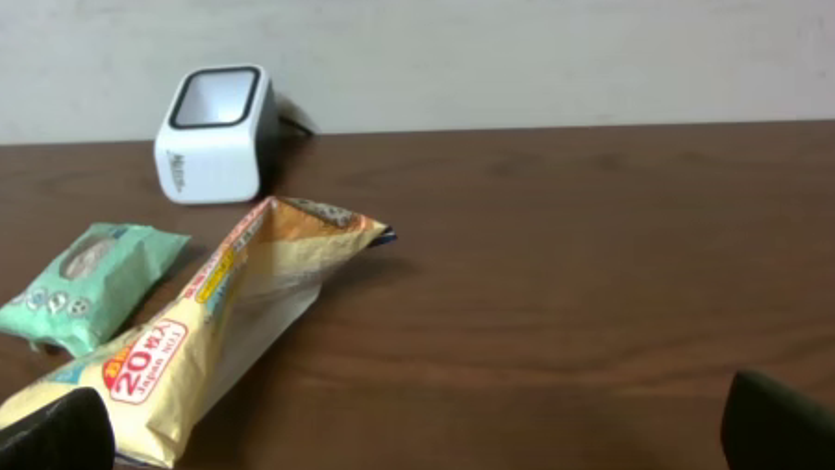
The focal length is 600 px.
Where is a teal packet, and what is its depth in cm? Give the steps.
Location: (71, 308)
Edges: (31, 341), (158, 231)
Apparent size = sqrt((158 - 31)^2 + (341 - 231)^2) = 168 px
Actual size: about 10.2 cm
Distance from the camera = focal length * actual size / apparent size = 600 * 10.2 / 168 = 36.4 cm
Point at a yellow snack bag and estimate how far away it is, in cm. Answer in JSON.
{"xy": [171, 367], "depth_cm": 24.8}
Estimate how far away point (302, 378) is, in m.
0.335
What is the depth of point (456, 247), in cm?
43.4
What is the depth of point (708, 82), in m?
0.566
